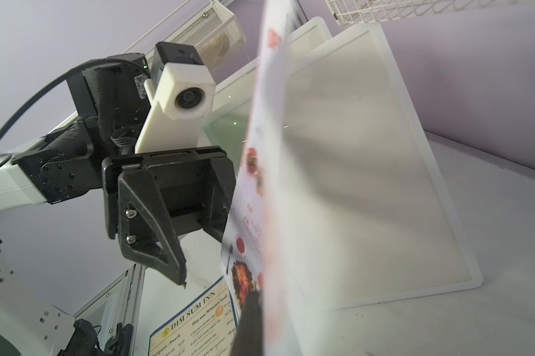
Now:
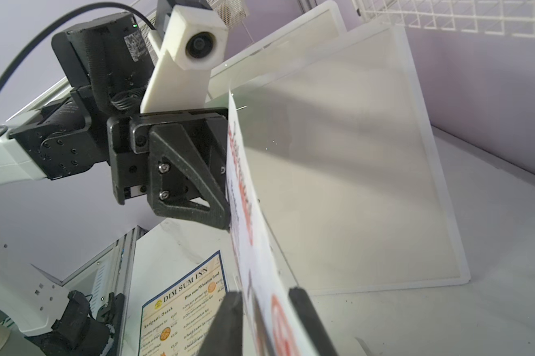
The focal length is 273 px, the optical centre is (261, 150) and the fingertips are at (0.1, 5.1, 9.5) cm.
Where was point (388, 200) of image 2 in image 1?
[391, 212]
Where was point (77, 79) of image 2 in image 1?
[85, 110]
